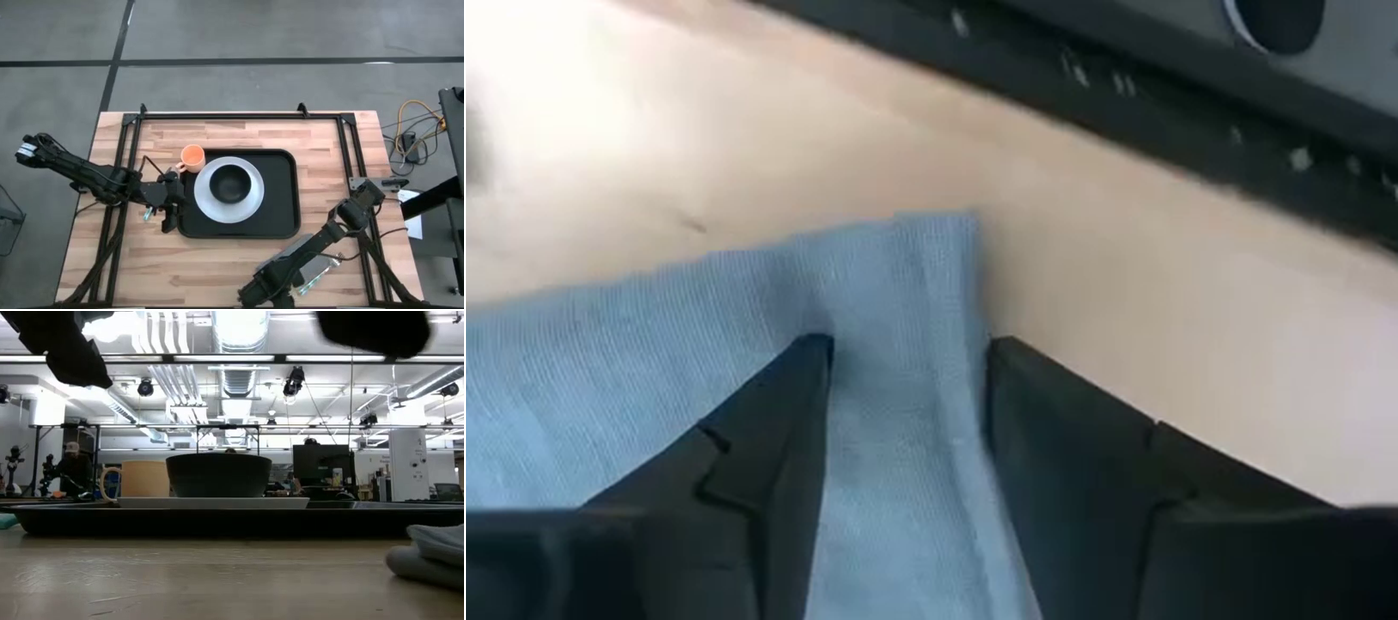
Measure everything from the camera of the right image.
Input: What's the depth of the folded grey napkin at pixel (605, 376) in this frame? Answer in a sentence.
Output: I'd estimate 11.0 cm.
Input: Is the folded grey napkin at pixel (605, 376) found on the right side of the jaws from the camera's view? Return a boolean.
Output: False
